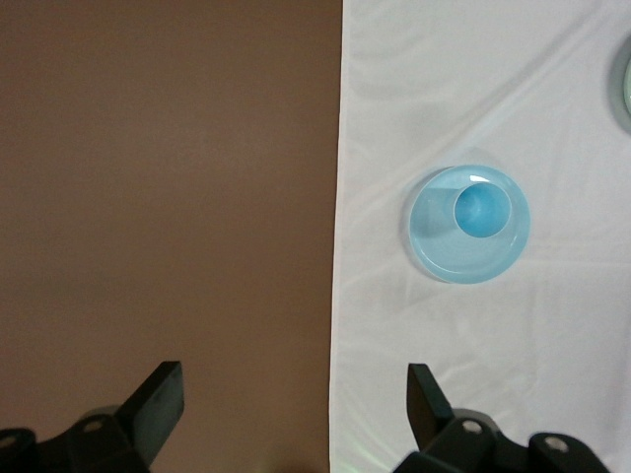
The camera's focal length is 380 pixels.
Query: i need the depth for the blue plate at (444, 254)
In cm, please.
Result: I'd estimate 60.5 cm.
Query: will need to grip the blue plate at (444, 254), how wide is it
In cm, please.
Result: Around 19.0 cm, I'd say.
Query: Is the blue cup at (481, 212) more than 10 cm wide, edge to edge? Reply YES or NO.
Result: NO
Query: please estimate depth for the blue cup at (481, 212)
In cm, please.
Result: The depth is 58.6 cm.
